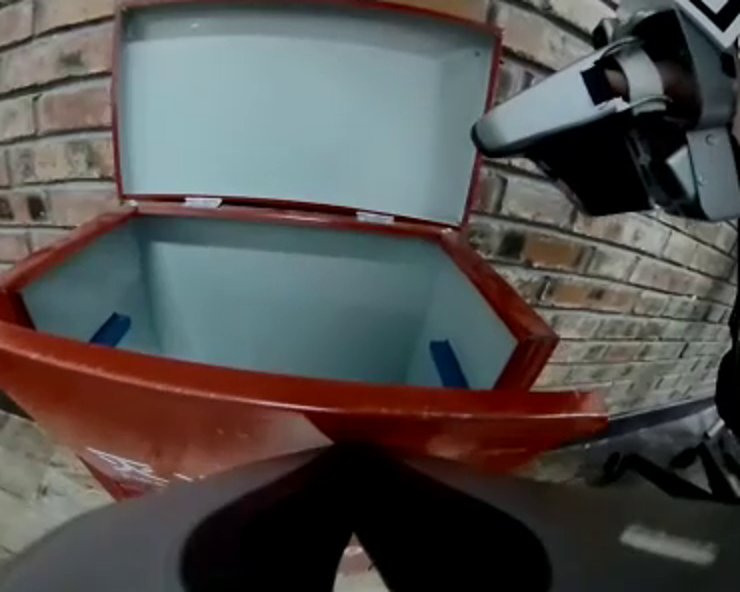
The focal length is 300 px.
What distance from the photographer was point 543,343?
15.1cm

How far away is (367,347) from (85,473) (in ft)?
2.037

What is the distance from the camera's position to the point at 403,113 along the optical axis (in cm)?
27.2

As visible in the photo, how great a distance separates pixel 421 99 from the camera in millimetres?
268

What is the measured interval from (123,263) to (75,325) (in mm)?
91

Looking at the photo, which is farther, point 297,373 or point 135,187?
point 297,373

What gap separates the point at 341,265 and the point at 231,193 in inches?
5.18

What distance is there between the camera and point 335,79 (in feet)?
0.815

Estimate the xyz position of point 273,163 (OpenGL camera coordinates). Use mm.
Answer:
(-91, 128, -266)

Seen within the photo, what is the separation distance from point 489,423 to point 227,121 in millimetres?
320

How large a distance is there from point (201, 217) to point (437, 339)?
27.2 centimetres

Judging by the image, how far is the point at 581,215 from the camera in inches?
14.07

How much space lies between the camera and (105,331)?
216mm

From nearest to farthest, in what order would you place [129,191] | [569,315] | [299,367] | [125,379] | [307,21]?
1. [125,379]
2. [307,21]
3. [129,191]
4. [299,367]
5. [569,315]

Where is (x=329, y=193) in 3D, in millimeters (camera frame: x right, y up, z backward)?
(-38, 99, -278)

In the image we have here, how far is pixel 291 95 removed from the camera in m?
0.250

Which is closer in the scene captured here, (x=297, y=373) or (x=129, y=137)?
(x=129, y=137)

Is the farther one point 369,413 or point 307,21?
point 307,21

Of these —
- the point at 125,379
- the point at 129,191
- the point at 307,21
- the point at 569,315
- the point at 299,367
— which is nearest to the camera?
the point at 125,379

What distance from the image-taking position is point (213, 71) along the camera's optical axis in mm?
225

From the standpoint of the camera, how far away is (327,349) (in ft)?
1.196

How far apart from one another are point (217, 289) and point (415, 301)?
0.222 m

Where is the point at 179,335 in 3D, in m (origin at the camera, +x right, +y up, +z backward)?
(-0.236, -0.048, -0.330)
